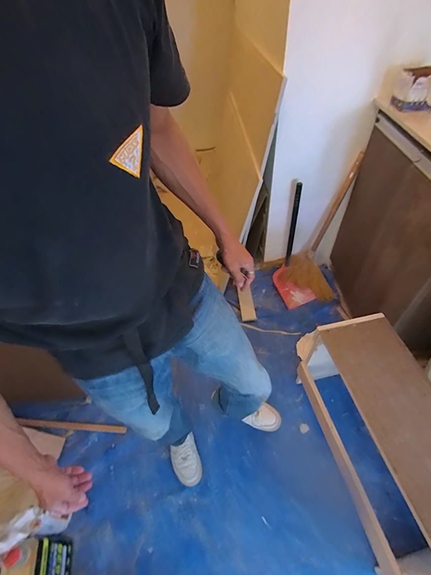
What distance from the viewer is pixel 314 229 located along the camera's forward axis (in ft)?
5.17

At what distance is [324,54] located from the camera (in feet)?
4.27

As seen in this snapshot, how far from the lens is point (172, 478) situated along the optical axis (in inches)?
42.64

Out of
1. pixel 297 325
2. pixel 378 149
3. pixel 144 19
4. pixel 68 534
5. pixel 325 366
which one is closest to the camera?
pixel 144 19

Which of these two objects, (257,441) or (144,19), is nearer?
(144,19)

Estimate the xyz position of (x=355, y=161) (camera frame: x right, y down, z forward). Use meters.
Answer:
(0.617, -0.544, 1.286)

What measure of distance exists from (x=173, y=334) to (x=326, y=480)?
0.99 metres

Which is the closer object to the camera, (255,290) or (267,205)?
(267,205)

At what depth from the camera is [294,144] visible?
59.97 inches

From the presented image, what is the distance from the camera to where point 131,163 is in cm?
25.6

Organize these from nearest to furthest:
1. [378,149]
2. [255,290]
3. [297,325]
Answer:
[378,149], [297,325], [255,290]

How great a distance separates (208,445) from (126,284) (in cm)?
102.0

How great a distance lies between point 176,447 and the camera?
3.553 ft

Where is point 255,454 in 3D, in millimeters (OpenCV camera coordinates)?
(161, 680, 1143)

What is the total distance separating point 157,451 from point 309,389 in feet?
2.15

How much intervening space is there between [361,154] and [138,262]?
127.1cm

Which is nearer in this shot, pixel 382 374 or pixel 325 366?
pixel 382 374

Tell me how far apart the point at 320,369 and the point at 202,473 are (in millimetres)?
675

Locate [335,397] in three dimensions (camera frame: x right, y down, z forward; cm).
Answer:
(54.0, 49.8, 126.9)

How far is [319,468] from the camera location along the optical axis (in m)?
1.09

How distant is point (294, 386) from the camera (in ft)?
4.31

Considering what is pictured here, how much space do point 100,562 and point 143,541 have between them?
0.14 meters

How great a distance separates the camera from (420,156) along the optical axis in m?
0.93
